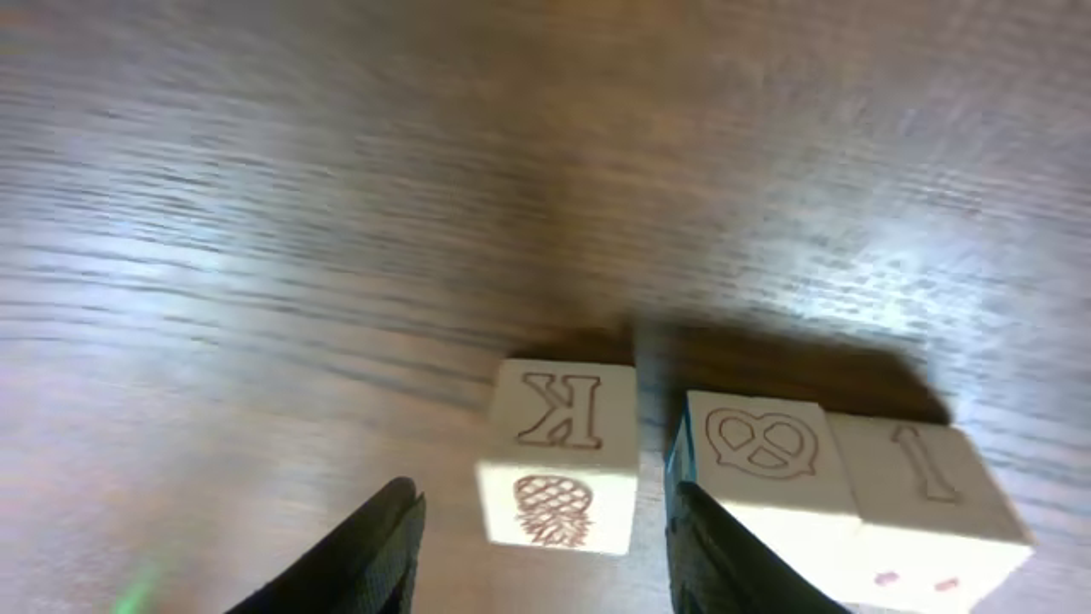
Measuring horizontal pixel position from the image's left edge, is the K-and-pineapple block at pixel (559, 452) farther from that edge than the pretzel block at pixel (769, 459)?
no
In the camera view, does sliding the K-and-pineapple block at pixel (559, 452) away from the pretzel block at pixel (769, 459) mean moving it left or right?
left
